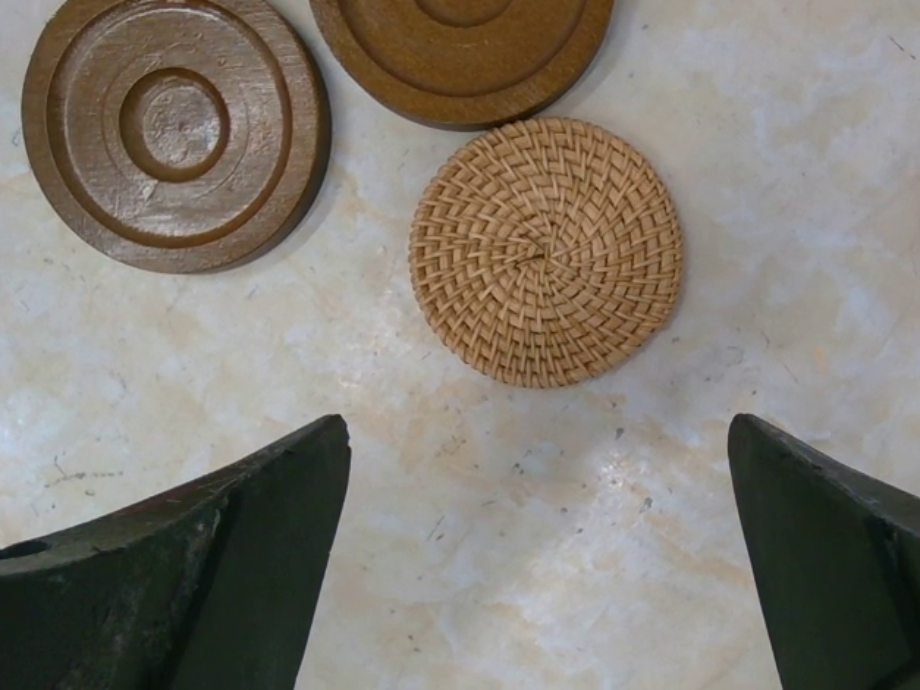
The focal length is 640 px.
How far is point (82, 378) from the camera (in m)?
0.25
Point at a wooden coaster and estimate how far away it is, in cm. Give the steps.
Location: (176, 110)
Opposite edges: (24, 129), (329, 129)
Size in pixels = 329 - 24 = 305 px
Physical size: about 11.2 cm
Depth = focal length * physical size / size in pixels = 640 * 11.2 / 305 = 23.5 cm
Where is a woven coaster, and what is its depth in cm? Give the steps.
Location: (543, 248)
Opposite edges: (424, 313), (666, 192)
Size in pixels = sqrt((666 - 424)^2 + (313 - 192)^2) = 271 px
Physical size: about 9.9 cm
Depth = focal length * physical size / size in pixels = 640 * 9.9 / 271 = 23.4 cm
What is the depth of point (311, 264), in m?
0.24
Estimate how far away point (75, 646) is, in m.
0.06
